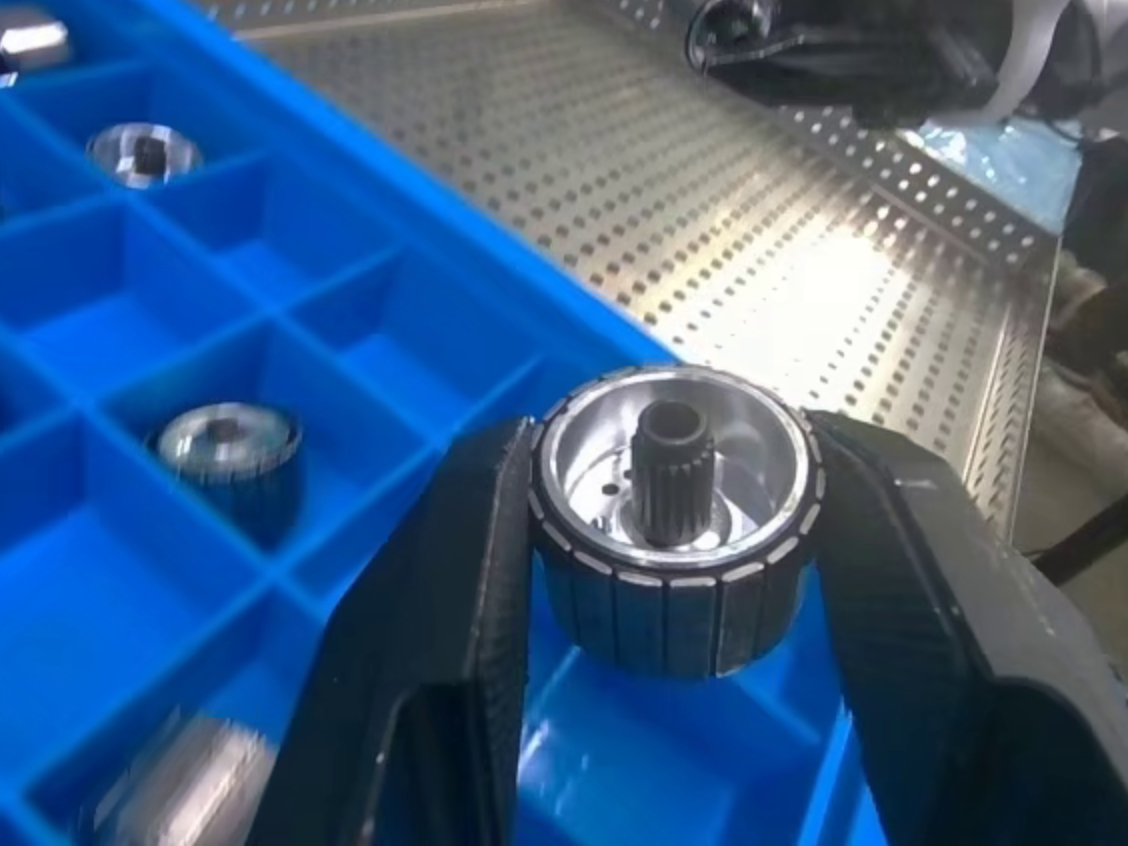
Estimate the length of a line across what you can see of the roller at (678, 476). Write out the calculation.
Physical size ≈ 3.9 cm
Opposite edges: (663, 675), (687, 366)
Apparent size = √((687 - 663)² + (675 - 366)²) = 310 px
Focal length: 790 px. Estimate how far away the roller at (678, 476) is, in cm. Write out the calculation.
Depth = focal length · physical size / apparent size = 790 · 3.9 / 310 = 9.9 cm
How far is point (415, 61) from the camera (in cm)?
41.0
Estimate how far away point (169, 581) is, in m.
0.17
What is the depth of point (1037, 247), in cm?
49.5
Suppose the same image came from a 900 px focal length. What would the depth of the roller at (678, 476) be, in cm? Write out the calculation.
Depth = focal length · physical size / apparent size = 900 · 3.9 / 310 = 11.3 cm
